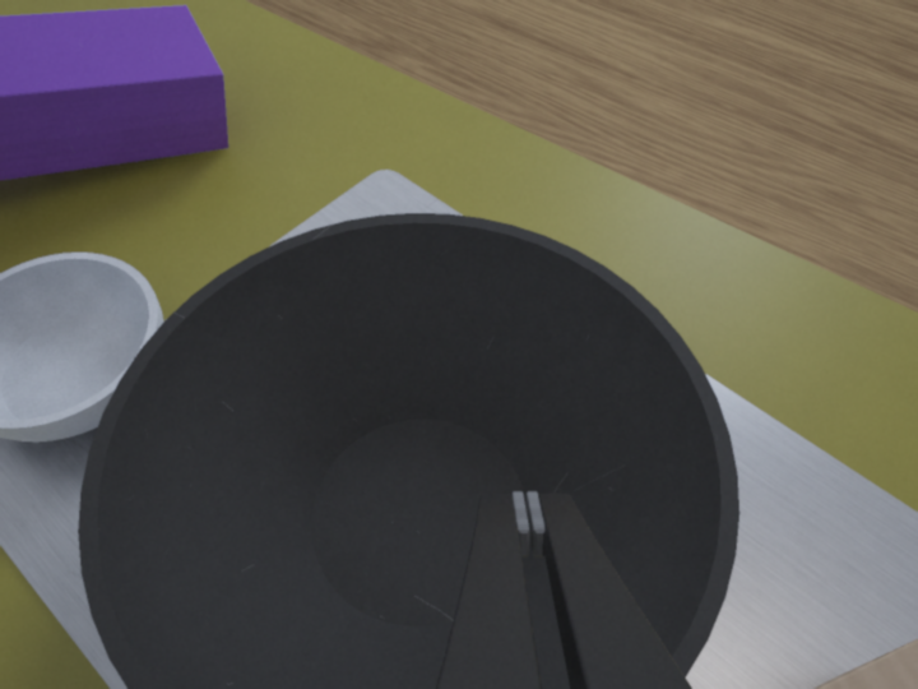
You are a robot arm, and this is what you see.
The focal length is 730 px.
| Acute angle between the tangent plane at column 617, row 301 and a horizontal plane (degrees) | 64° |
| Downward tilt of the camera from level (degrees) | 55° |
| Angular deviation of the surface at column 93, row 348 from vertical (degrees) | 90° |
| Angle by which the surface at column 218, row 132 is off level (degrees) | 90° |
